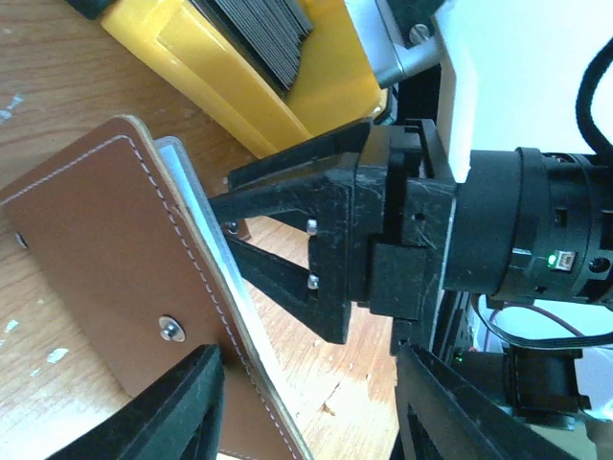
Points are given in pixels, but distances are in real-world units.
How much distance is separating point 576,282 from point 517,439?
0.304 ft

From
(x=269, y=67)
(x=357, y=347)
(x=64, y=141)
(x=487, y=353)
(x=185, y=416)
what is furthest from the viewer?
(x=487, y=353)

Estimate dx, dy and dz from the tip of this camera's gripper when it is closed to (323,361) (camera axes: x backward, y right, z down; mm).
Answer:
(-169, 13, 57)

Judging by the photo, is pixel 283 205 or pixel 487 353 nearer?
pixel 283 205

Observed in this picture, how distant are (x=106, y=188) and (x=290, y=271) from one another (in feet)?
0.248

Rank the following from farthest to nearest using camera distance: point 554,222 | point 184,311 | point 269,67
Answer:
point 269,67, point 554,222, point 184,311

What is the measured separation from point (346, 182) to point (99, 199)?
0.064 meters

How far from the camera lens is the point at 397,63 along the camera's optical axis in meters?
0.116

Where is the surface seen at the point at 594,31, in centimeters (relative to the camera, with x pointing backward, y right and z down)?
(-49.6, 38.8, -26.7)

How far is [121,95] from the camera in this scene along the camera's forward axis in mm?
164

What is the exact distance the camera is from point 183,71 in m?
0.159

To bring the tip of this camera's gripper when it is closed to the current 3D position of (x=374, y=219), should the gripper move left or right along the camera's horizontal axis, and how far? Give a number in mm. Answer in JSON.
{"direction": "right", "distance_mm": 19}

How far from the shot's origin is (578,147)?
567mm

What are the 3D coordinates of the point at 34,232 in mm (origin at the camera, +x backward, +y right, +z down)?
(-116, -84, 0)

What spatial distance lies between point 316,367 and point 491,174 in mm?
180

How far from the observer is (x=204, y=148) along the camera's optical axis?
0.655 feet

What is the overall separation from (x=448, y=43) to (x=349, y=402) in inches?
10.07

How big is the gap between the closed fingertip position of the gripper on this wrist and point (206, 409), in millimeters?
26

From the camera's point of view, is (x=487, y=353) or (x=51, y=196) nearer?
(x=51, y=196)

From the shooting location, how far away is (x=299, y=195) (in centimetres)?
11.7

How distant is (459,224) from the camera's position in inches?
4.94

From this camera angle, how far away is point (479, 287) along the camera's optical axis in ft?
0.440

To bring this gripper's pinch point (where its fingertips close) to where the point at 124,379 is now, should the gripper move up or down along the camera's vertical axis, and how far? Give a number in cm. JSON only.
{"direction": "down", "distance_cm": 2.2}

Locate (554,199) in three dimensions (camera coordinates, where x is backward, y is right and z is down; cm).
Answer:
(-12.0, 8.1, -1.0)

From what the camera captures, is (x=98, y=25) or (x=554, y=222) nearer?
(x=554, y=222)

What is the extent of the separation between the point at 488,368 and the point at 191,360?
1.474ft

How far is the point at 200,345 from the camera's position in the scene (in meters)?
0.090
